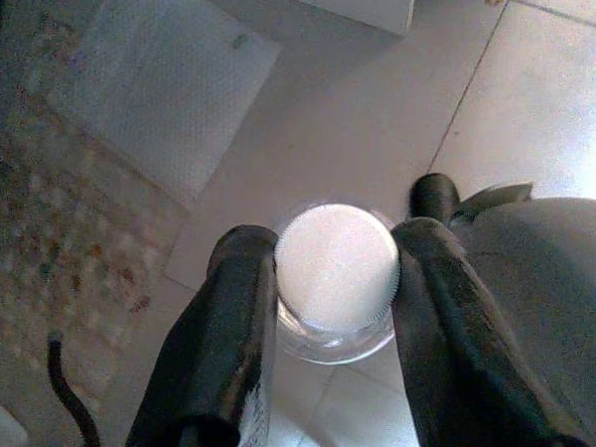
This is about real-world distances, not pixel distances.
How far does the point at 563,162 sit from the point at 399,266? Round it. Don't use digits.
fifty-six centimetres

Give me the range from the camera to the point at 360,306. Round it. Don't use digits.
nine centimetres

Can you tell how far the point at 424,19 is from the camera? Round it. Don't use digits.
fifty-four centimetres

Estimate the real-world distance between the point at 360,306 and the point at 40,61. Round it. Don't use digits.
eighty-two centimetres

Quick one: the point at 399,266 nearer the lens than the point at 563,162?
yes

